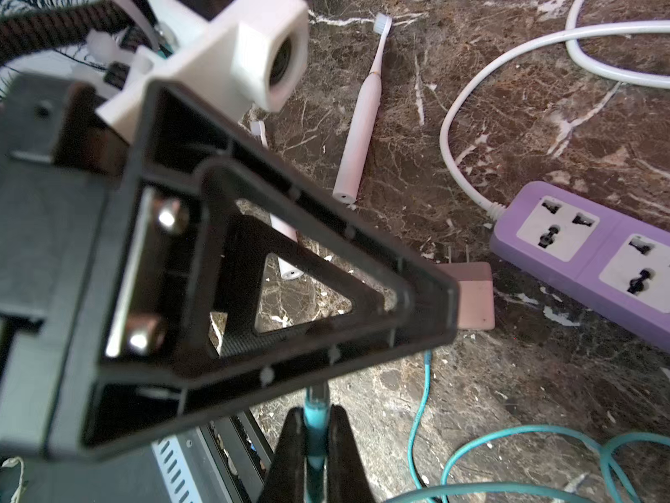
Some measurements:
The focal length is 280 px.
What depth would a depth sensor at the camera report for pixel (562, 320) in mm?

About 212 millimeters from the camera.

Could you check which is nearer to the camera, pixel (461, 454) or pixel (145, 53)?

Pixel (145, 53), by the look of it.

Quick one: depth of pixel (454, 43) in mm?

307 millimeters, roughly.

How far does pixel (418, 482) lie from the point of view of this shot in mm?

Maybe 213 millimeters.

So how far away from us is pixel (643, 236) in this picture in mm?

Close to 185 millimeters.

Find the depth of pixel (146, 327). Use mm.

It's 48 millimeters away.

